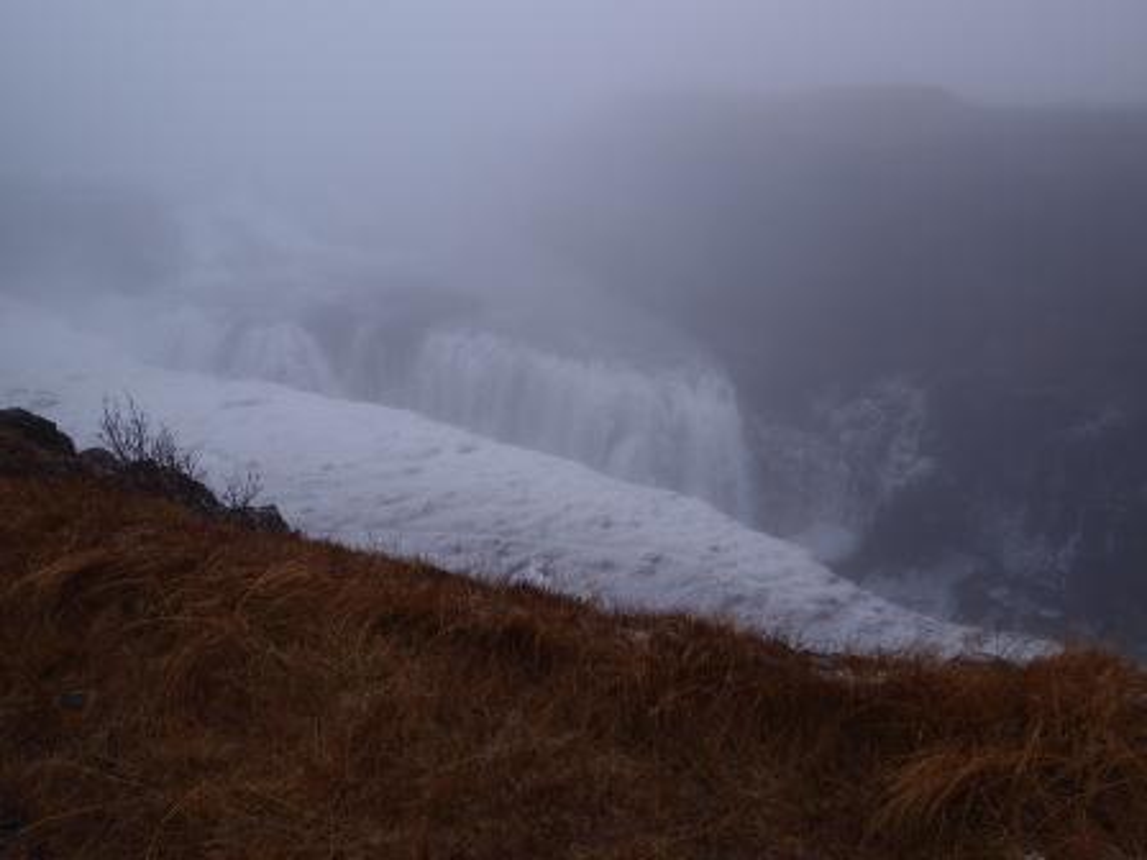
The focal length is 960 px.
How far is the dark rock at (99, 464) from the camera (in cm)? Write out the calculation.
Opposite edges: (83, 449), (117, 475)
Physical size ≈ 39.1 cm
Size in the image = √((117 - 83)² + (475 - 449)²) = 43 px
Distance from the camera = focal length × physical size / size in the image = 960 × 39.1 / 43 = 872.9 cm
